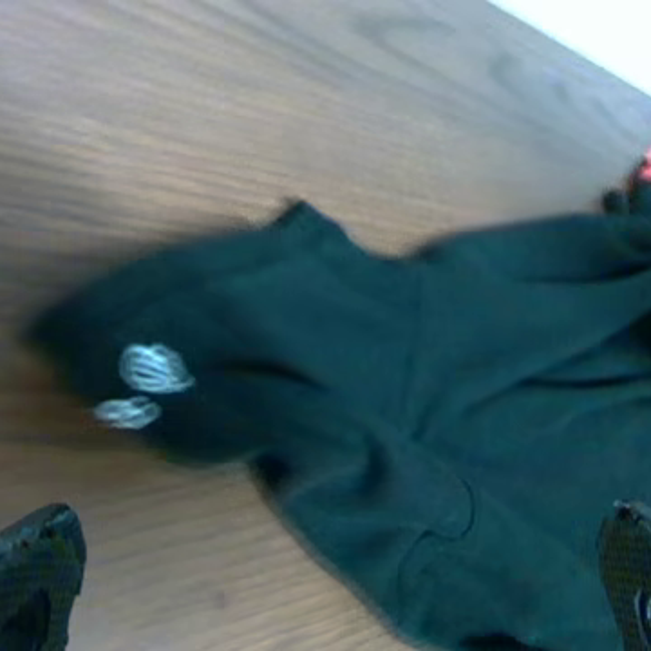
**Question:** Is the cloth at (x=523, y=377) inside 43 centimetres of the manipulator's finger tips? True or false?
**Answer:** True

